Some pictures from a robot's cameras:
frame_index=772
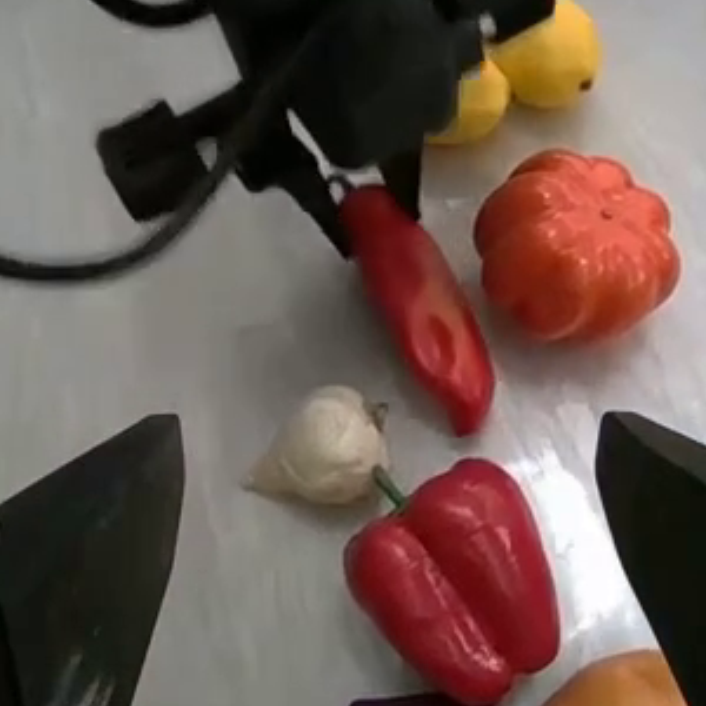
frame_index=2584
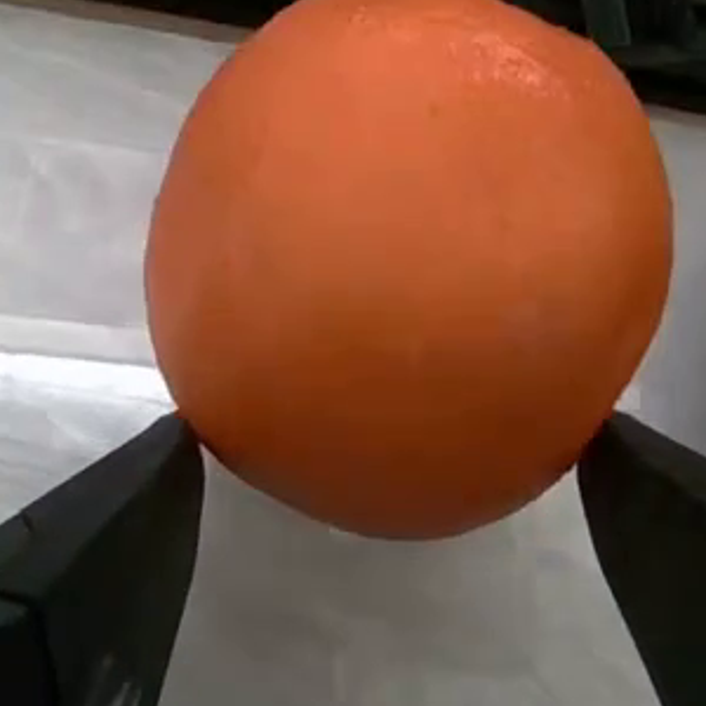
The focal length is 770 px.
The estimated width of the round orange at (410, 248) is 0.060 m.
